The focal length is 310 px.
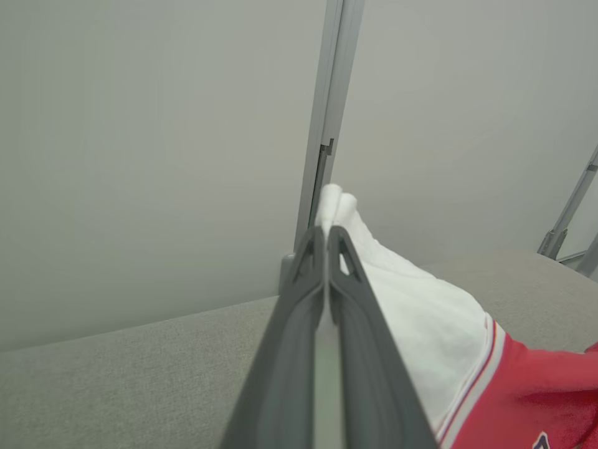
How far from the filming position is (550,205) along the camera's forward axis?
3.464ft

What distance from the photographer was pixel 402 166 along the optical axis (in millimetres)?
709

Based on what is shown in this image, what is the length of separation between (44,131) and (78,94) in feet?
0.22

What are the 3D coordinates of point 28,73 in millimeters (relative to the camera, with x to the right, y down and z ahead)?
(-337, -189, 395)

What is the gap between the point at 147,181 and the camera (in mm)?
516

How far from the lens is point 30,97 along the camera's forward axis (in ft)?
1.34

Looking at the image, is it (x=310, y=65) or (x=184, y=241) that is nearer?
(x=310, y=65)

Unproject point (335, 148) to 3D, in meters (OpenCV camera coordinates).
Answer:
(0.075, -0.157, 0.624)

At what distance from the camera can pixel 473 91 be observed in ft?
2.21

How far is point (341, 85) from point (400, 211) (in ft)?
1.20

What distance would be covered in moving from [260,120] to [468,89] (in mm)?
498

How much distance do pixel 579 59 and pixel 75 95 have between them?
116.0 cm

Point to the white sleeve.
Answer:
(408,305)

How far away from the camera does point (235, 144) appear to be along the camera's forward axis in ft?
1.77

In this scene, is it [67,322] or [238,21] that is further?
[67,322]

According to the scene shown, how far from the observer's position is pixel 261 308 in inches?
15.55

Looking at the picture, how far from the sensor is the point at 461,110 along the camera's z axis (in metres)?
0.69

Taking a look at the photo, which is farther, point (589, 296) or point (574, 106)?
point (574, 106)
